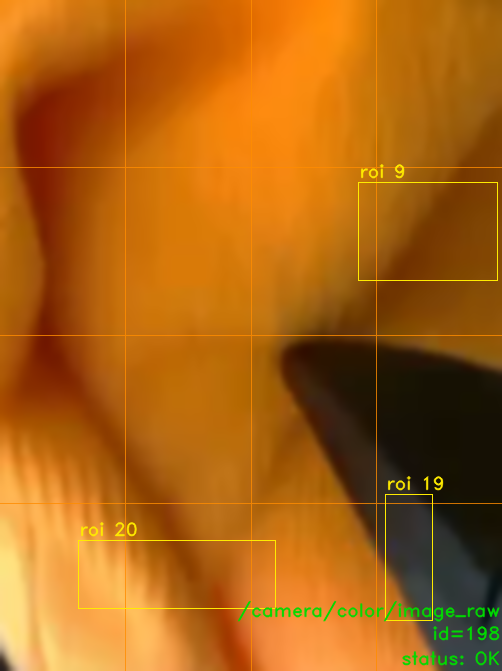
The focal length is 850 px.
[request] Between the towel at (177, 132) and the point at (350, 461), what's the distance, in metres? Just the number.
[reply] 0.044
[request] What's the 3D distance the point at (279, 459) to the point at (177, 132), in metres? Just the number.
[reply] 0.043
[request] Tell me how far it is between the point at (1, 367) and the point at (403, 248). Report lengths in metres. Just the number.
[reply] 0.054
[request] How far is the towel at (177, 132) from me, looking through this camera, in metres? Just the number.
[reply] 0.104
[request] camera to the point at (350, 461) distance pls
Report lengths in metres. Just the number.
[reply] 0.089
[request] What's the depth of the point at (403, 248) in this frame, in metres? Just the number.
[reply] 0.115
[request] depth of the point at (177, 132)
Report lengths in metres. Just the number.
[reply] 0.104
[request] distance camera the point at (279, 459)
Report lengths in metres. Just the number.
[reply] 0.115
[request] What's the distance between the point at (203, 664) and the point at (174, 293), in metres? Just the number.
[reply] 0.044
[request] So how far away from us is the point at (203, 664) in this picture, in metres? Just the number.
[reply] 0.112
